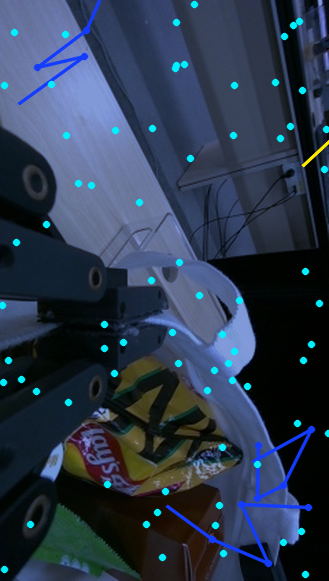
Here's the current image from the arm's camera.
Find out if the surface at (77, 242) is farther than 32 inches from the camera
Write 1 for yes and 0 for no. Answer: 0
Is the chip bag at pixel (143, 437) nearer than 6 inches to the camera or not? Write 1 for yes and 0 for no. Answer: 0
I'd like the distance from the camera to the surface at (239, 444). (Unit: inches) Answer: 8 inches
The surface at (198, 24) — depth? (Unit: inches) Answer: 47 inches
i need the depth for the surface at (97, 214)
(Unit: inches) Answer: 15 inches
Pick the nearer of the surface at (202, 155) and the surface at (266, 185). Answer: The surface at (266, 185)
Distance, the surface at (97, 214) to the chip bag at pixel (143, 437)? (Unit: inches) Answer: 11 inches
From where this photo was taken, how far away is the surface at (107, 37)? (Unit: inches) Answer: 52 inches
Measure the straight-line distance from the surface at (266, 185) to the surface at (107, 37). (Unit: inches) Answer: 39 inches
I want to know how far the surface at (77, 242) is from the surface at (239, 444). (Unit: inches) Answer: 11 inches
